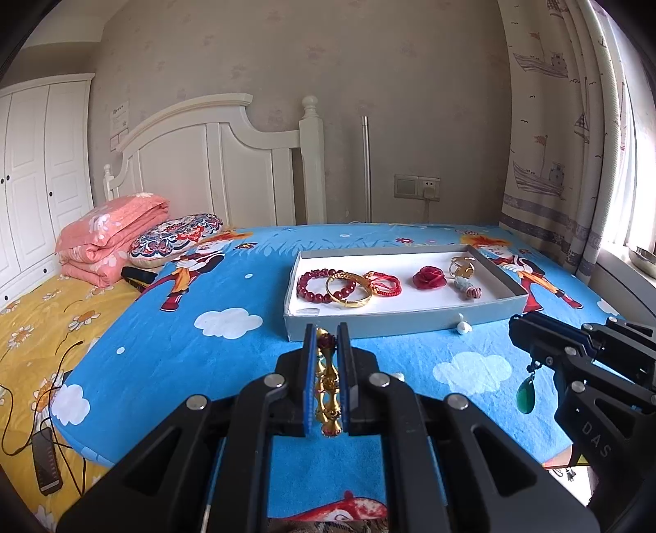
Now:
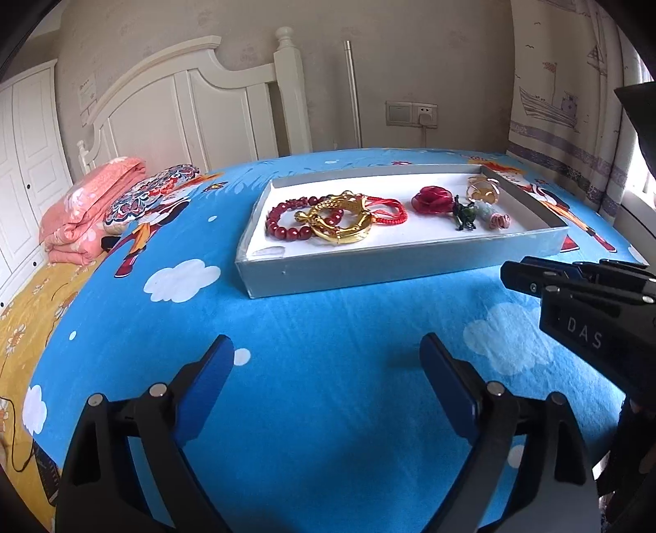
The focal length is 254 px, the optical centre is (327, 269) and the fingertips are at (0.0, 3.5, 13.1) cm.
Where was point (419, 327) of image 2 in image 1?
[403, 365]
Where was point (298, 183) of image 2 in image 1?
[320, 257]
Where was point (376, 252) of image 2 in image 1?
[376, 316]
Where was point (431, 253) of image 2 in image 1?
[416, 318]
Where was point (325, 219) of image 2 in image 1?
[342, 289]
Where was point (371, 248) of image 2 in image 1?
[372, 313]
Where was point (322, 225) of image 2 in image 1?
[340, 294]
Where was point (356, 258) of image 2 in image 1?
[364, 319]
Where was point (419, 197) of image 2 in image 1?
[418, 276]
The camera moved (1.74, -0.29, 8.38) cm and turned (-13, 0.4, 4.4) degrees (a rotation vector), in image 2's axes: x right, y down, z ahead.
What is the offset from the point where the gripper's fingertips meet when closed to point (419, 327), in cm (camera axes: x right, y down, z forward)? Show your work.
In image 1: (403, 365)
Lens distortion: too large to triangulate
Depth by eye ≈ 14.1 cm
Right of the camera ≈ 5.5 cm
Down from the camera ≈ 3.4 cm
From the fingertips = (right, down, depth) - fingertips = (5.5, 3.4, 14.1) - (0.0, 3.5, 13.1) = (5.5, -0.1, 1.0) cm
Would closing now pinch that exact spot? no
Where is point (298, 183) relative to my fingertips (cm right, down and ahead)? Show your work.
In image 1: (320, 257)
Lens distortion: too large to triangulate
Depth by eye ≈ 29.2 cm
Right of the camera ≈ -3.5 cm
Down from the camera ≈ -10.4 cm
From the fingertips = (right, down, depth) - fingertips = (-3.5, -10.4, 29.2) - (0.0, 3.5, 13.1) = (-3.5, -13.9, 16.1) cm
Would closing now pinch that exact spot? no
